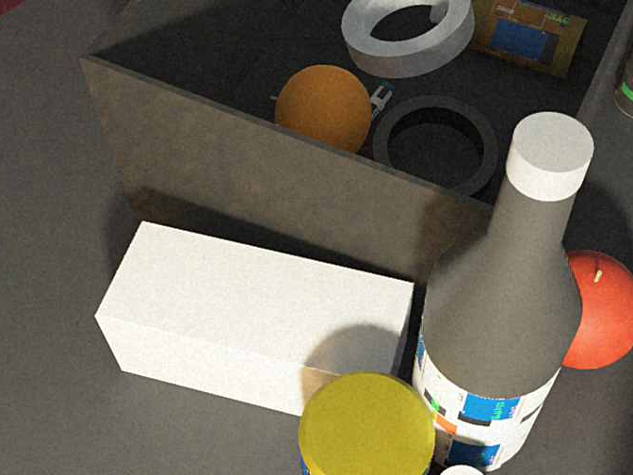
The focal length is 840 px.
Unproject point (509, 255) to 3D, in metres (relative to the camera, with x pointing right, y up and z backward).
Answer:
(0.082, -0.008, -0.353)

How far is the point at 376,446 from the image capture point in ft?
1.46

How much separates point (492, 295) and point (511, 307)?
10mm

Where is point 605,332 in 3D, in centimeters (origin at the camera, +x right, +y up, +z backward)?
(18.5, -6.1, -53.2)

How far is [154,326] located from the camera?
524 millimetres

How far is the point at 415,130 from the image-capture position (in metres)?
0.71

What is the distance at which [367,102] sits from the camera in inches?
25.75

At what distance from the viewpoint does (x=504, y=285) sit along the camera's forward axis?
0.36 m

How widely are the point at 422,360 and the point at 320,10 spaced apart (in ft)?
1.50

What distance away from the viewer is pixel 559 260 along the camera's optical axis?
1.194ft

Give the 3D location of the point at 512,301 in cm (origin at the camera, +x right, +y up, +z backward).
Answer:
(8.6, -2.8, -36.6)

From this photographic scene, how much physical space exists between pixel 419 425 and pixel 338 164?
15.5cm

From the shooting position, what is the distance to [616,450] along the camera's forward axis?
0.55 metres

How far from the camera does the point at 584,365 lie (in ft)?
1.81

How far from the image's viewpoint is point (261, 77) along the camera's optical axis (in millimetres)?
751

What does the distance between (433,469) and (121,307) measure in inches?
8.69
